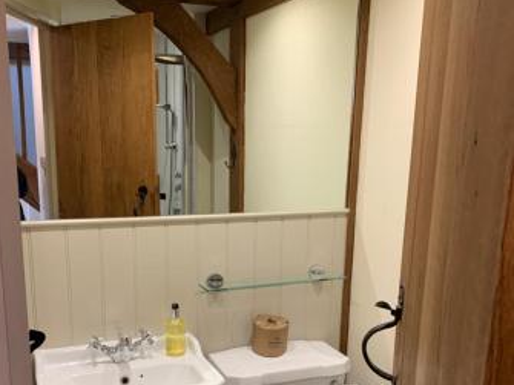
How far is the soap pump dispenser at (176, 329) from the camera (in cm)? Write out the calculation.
Edge pixels: (175, 302), (175, 356)
True size ≈ 17.2 cm
Size in the image = 356 - 302 = 54 px
Focal length ≈ 580 px
Depth = focal length × true size / size in the image = 580 × 17.2 / 54 = 184.7 cm
